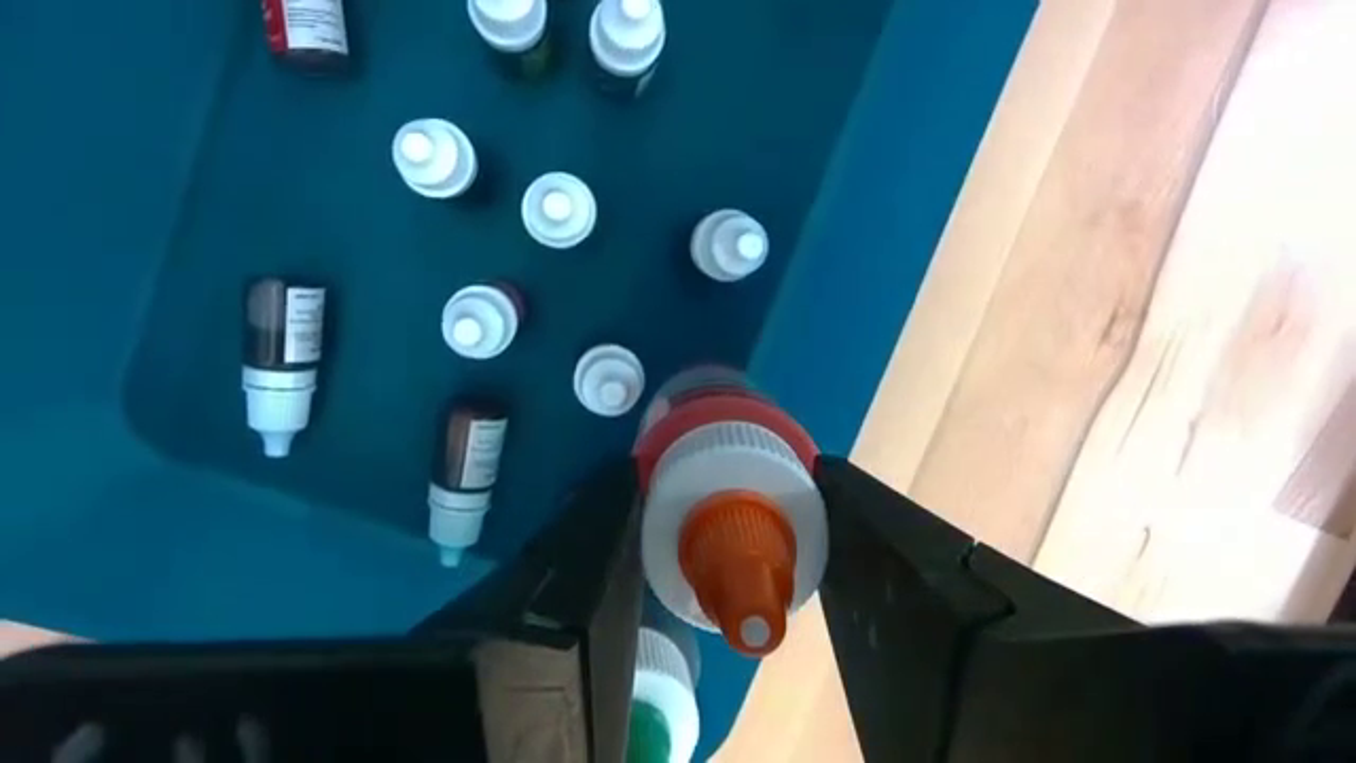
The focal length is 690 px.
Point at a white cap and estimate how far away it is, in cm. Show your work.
Position in the image: (609, 374)
Edge pixels: (609, 346), (609, 416)
Size in pixels = 416 - 346 = 70 px
Physical size ≈ 1.7 cm
Depth = focal length × physical size / size in pixels = 690 × 1.7 / 70 = 16.8 cm
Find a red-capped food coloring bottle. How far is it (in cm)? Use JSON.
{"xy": [323, 34], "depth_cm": 16.6}
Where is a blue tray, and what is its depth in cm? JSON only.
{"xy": [200, 176], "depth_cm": 18.2}
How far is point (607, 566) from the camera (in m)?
0.071
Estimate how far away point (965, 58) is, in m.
0.164
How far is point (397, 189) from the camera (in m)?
0.189
